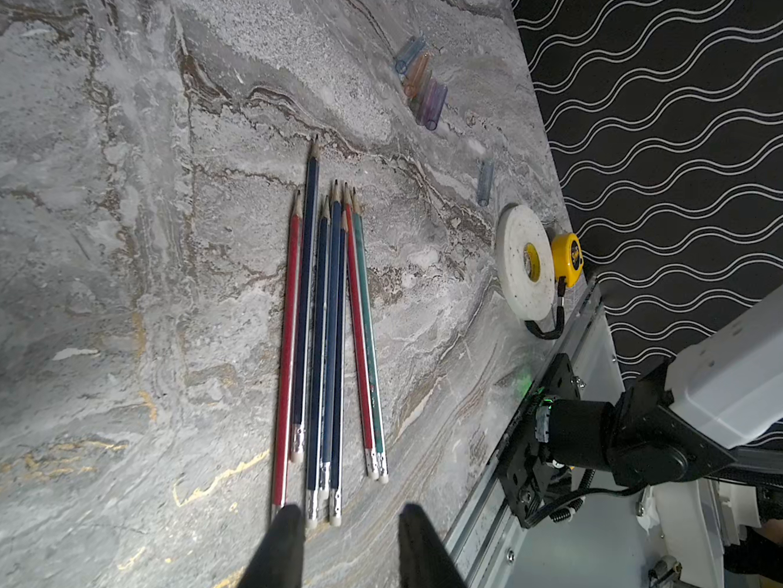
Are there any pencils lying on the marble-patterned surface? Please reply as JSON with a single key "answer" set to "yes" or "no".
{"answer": "yes"}
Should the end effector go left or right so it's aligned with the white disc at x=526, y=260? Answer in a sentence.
That's right.
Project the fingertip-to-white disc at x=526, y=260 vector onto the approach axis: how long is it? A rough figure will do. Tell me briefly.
36 cm ahead.
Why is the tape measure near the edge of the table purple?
The tape measure isn't purple; it's yellow with some black.
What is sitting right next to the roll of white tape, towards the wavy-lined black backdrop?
A tape measure is right next to the roll of white tape.
